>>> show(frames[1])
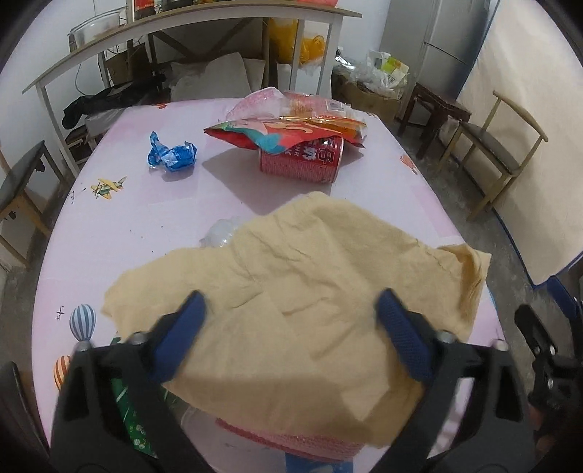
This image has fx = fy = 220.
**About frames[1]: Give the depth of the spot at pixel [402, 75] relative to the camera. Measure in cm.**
118.6

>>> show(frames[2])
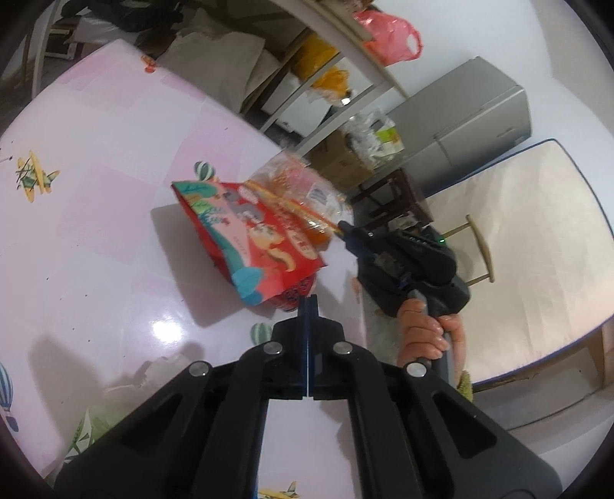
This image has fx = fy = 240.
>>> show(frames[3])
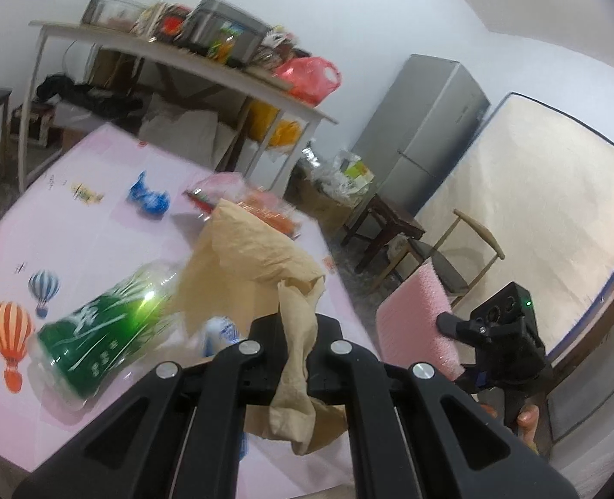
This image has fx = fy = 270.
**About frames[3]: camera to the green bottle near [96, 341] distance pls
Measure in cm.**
14.7

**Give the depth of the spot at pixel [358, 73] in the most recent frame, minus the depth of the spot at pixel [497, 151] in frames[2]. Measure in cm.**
50.7

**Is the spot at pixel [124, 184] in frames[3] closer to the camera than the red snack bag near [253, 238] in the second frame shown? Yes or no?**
no

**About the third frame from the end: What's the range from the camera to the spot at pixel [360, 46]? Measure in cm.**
143.2

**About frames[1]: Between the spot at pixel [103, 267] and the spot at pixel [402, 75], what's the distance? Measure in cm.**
185.4

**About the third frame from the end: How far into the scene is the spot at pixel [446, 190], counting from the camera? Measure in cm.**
109.9

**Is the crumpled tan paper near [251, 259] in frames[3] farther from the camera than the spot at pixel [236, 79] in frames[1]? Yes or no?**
no

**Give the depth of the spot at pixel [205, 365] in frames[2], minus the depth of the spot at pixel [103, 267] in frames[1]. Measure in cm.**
-10.2

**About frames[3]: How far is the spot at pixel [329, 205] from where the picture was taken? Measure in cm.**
163.8

